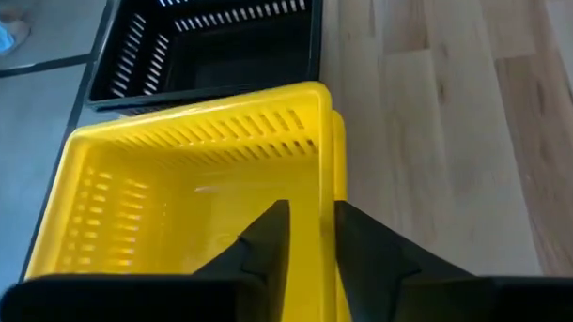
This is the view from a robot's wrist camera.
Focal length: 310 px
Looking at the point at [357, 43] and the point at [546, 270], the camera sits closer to the point at [546, 270].
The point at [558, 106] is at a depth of 0.22 m.
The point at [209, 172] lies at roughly 0.24 m from the camera.
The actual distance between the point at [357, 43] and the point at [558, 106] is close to 0.16 m.
